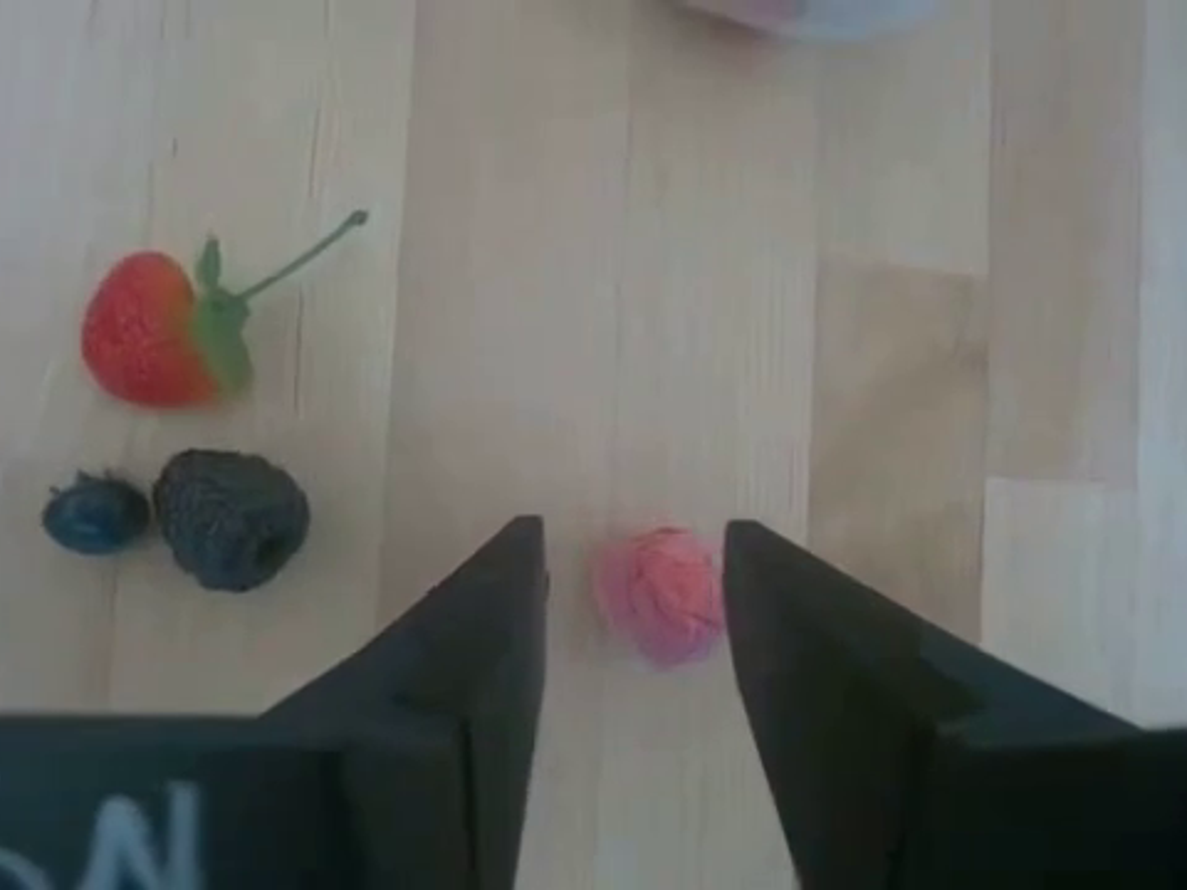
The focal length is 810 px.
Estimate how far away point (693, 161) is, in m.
0.184
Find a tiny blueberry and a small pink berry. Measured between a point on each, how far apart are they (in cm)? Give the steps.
Tiny blueberry: at (95, 515), depth: about 13.6 cm
Small pink berry: at (659, 597), depth: about 15.6 cm
Difference in the image plane: about 10.0 cm
Depth difference = 15.6 - 13.6 = 2.0 cm
Straight-line distance = sqrt(difference in the image plane^2 + depth difference^2) = sqrt(10.0^2 + 2.0^2) = 10.2 cm
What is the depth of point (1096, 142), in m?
0.217
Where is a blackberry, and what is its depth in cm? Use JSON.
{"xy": [228, 515], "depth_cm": 13.5}
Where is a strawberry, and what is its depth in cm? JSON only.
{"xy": [154, 332], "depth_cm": 13.7}
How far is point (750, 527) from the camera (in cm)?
10.5
